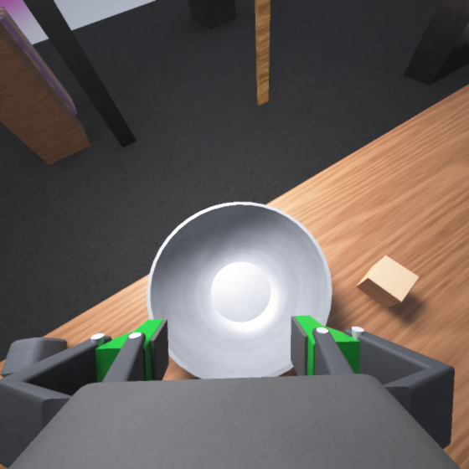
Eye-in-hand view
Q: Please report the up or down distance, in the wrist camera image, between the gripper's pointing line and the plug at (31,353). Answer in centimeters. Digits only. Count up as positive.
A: -5.2
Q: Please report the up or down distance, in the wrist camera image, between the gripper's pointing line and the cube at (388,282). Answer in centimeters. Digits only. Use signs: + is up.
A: +0.8
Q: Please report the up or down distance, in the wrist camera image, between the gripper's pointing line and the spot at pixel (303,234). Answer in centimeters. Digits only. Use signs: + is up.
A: +4.9
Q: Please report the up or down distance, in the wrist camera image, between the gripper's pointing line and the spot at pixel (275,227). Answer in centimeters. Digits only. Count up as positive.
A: +5.5
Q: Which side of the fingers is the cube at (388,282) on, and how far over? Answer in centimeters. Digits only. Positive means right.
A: +13.7
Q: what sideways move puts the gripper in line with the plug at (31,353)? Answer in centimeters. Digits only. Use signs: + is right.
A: -17.0
